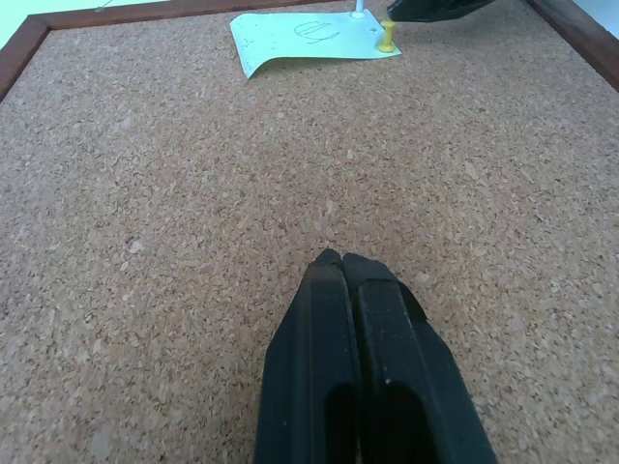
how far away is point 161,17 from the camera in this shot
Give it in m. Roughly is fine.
~0.21 m
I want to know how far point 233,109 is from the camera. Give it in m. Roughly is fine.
~0.15 m
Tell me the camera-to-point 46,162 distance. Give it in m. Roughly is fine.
~0.14 m
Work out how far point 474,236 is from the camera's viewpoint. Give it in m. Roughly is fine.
~0.11 m
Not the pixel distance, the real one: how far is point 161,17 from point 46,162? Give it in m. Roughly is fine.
~0.12 m
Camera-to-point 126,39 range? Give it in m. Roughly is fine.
~0.20 m
